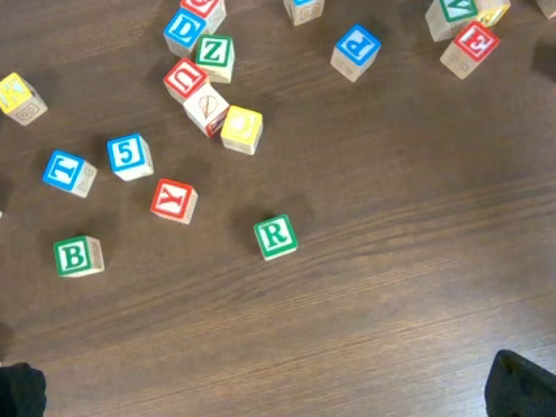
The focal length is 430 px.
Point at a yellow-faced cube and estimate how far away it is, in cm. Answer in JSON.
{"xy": [242, 131], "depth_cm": 37.2}
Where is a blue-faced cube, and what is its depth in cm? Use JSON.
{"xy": [358, 46], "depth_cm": 37.6}
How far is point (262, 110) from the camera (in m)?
0.41
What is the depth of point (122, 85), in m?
0.42
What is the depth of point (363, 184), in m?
0.39
